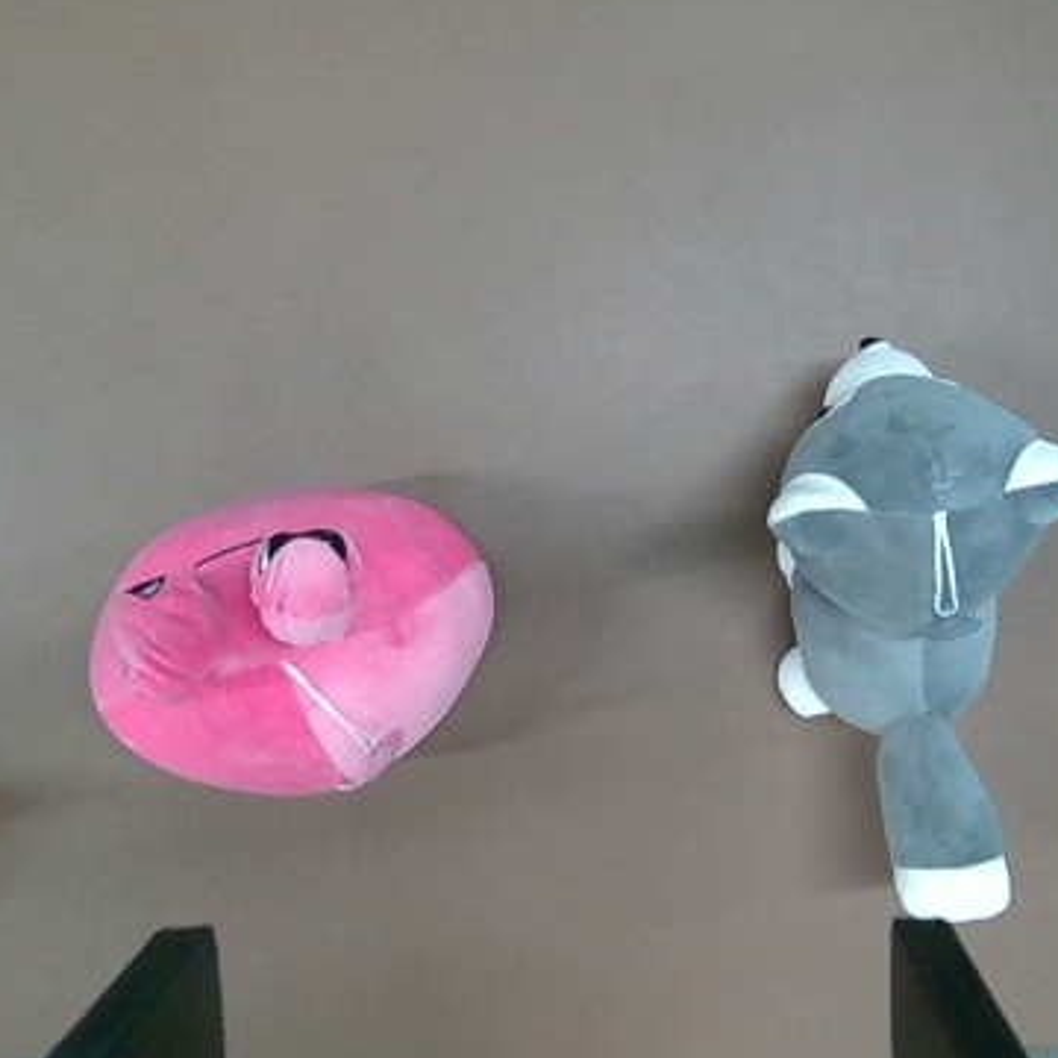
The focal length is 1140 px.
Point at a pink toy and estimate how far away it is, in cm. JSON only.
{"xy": [289, 639], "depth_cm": 44.7}
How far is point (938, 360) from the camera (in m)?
0.622
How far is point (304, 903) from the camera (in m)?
0.644
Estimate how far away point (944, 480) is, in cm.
47.4
